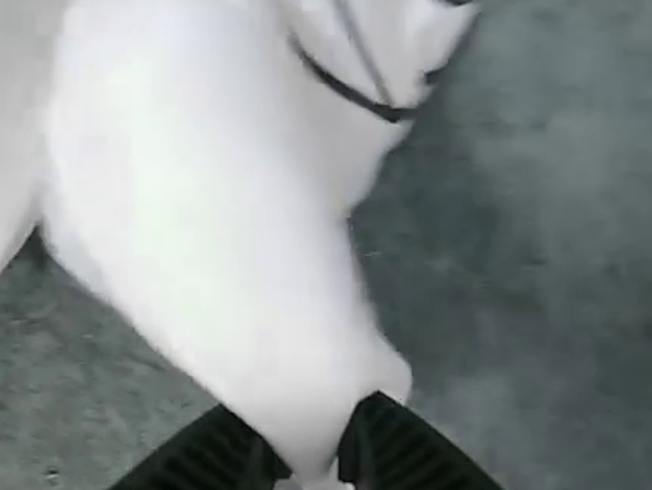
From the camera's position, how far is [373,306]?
215 millimetres

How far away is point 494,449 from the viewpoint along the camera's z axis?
0.754ft

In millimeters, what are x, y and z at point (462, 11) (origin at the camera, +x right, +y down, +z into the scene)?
(38, -65, 192)

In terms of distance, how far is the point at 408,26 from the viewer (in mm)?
192

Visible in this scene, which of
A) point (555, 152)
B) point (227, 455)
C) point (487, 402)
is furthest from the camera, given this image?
point (487, 402)

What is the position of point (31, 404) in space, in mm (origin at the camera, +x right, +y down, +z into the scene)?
(-92, 50, 219)

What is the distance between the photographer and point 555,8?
19.2 centimetres

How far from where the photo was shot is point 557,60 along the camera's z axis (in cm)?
19.6

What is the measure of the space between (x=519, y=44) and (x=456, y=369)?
10.2 centimetres

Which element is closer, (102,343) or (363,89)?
(363,89)

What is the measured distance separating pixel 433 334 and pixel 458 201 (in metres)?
0.044

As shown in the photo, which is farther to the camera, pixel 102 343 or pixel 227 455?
pixel 102 343

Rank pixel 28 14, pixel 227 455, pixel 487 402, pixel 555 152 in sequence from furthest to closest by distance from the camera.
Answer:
pixel 487 402
pixel 555 152
pixel 28 14
pixel 227 455

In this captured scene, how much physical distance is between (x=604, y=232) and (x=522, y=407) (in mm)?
64

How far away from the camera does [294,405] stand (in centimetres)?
12.2

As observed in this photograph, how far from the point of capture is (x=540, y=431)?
229 millimetres

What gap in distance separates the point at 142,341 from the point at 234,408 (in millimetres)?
105

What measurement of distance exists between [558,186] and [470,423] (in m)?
0.084

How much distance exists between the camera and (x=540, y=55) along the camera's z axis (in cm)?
19.6

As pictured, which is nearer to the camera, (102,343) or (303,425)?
(303,425)

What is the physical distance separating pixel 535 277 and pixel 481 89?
6.2 centimetres

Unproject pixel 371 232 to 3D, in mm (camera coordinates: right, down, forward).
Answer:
(14, -4, 209)

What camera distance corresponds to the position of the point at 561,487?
0.235 metres
